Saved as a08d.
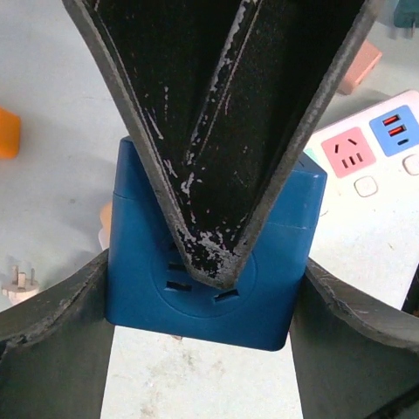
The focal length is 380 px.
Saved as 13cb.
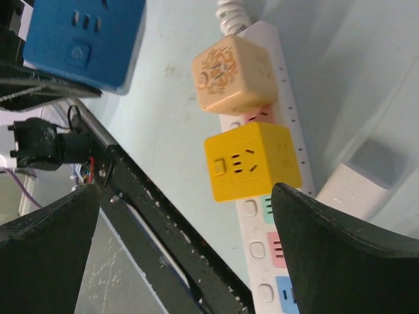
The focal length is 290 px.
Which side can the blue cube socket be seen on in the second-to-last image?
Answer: Right
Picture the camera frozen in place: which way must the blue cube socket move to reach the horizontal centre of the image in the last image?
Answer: Right
